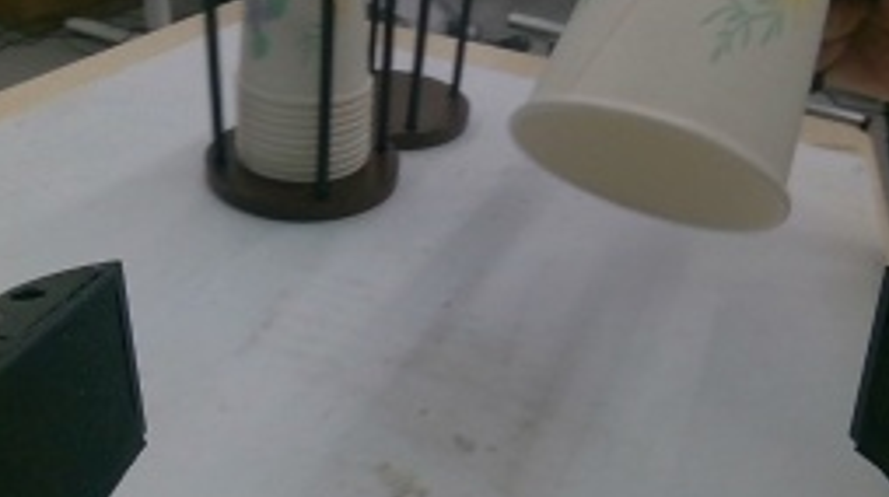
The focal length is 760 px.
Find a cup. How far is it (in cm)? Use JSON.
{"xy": [659, 117], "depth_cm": 16.2}
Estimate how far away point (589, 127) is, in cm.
17.6
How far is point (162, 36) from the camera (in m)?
0.64
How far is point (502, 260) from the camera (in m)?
0.38
